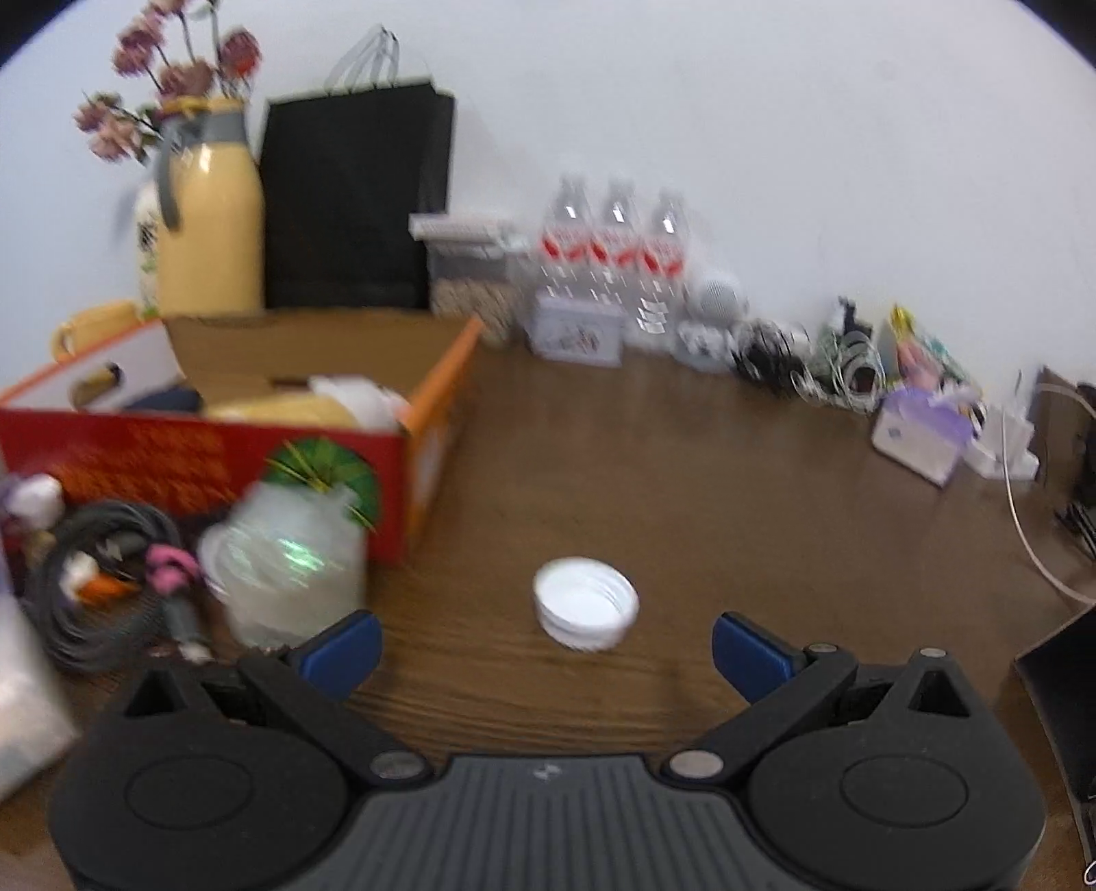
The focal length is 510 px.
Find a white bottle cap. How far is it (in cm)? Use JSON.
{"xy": [588, 604], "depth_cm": 20.2}
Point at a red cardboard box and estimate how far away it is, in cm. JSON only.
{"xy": [172, 462], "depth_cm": 19.4}
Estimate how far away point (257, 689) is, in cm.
7.1
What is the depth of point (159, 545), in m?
0.170
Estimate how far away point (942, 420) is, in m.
0.401
